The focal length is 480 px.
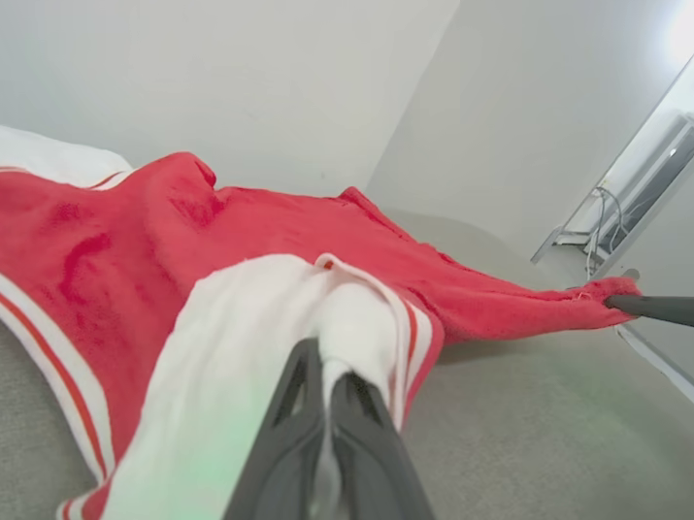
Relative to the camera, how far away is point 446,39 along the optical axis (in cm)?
67.7

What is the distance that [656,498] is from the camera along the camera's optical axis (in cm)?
31.4

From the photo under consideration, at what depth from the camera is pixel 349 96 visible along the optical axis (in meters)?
0.65

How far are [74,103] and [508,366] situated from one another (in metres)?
0.46

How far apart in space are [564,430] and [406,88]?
530mm

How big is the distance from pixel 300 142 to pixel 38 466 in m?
0.54

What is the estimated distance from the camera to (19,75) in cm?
41.4

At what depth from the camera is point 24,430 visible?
172 mm

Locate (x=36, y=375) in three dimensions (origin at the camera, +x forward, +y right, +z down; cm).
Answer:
(19.2, -13.0, 4.8)

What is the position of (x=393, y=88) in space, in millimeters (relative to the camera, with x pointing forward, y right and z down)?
(685, 67, -247)

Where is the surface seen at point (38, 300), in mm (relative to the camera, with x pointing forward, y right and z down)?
(214, -144, 19)

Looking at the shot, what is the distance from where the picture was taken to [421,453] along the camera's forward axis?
24.7cm

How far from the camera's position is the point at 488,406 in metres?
0.30

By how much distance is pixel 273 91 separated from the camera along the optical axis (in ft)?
1.89

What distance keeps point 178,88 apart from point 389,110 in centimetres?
31.9

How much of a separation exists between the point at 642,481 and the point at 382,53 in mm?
554

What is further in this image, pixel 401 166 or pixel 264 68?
pixel 401 166

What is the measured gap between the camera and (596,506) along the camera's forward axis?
28.1 cm

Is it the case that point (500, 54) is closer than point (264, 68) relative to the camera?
No

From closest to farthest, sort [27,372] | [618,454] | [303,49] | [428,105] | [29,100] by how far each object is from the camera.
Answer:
[27,372] → [618,454] → [29,100] → [303,49] → [428,105]

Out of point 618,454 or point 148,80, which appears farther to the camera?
point 148,80

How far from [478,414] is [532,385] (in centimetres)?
7.7

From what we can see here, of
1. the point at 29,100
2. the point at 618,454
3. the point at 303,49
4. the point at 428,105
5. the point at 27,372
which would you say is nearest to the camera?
the point at 27,372
